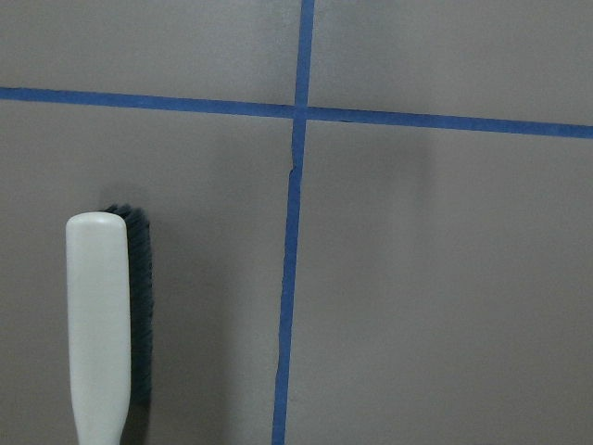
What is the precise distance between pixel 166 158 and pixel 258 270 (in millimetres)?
109

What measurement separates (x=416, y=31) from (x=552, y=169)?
0.486 ft

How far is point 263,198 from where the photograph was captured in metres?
0.326

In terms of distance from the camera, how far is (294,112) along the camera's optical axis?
0.323 meters

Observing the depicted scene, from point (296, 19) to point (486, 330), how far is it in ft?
0.915

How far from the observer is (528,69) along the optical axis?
325 mm

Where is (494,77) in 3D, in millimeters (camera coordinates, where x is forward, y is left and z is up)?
(325, -149, 109)

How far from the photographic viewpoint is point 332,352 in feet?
1.083

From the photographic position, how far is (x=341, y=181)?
327 millimetres

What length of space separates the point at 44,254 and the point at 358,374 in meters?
0.257

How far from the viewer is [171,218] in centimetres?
32.6

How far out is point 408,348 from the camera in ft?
1.086

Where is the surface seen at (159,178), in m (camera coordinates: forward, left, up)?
(0.325, 0.104, 0.032)

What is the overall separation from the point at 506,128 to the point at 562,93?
5.1cm

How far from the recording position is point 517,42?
0.324m

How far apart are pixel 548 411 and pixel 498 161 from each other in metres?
0.199

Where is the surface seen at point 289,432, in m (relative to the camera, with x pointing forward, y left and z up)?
(0.331, 0.006, -0.163)

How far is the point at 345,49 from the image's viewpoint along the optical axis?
0.322m
